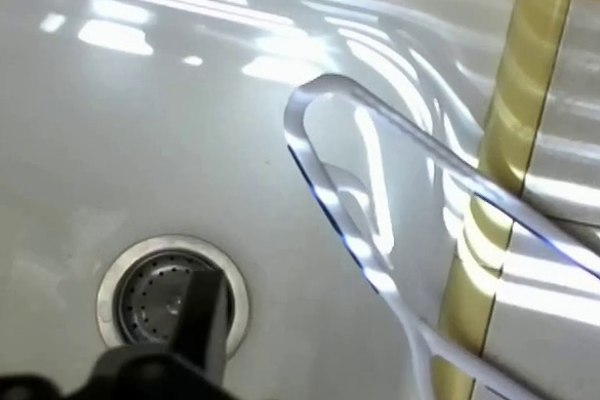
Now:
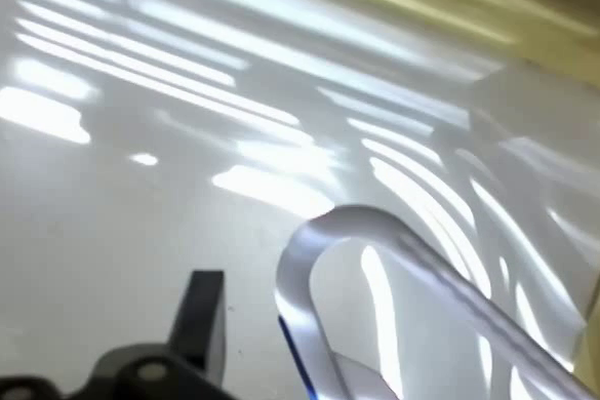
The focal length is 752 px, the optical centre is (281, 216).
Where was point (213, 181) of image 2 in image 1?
[243, 70]
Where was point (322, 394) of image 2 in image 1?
[317, 187]
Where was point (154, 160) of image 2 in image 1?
[199, 61]
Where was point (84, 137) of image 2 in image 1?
[149, 50]
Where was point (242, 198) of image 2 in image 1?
[262, 80]
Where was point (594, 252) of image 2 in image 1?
[486, 86]
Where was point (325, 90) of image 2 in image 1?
[305, 2]
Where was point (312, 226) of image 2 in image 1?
[301, 89]
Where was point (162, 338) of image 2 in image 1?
[221, 188]
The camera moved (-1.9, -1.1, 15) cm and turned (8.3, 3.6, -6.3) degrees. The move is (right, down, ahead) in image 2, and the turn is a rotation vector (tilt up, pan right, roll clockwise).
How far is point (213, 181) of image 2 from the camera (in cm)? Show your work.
In image 1: (243, 70)
Lens distortion: small
Corrected for the turn = (243, 70) rotated by (-8.3, -3.6, 6.3) degrees = (207, 174)
Disparity in y = 174 - 181 = -7 px, too small to triangulate
Estimated depth: about 37.4 cm
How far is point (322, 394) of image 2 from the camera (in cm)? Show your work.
In image 1: (317, 187)
Lens distortion: small
Corrected for the turn = (317, 187) rotated by (-8.3, -3.6, 6.3) degrees = (267, 298)
Disparity in y = 298 - 394 = -96 px
Pixels from centre = 298 - 216 = 82 px
Depth = (focal length * move down - pixels from centre * move ahead) / disparity = (752 * (-1.1) - 82 * 15) / (-96) = (-827.2 - 1230) / (-96) = -2057.2 / (-96) = 21.4 cm
